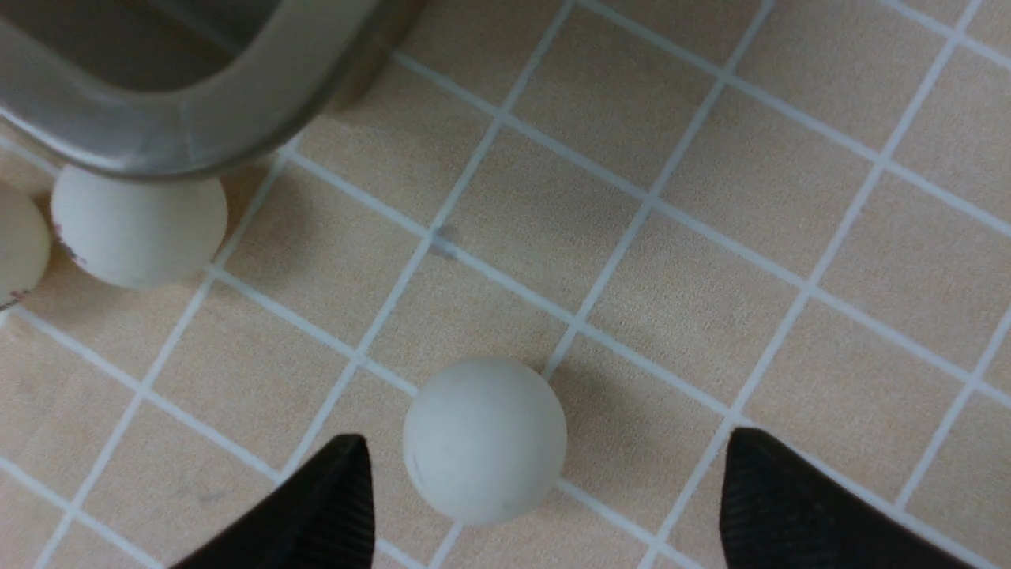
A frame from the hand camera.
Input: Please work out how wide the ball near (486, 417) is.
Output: About 1.5 inches.
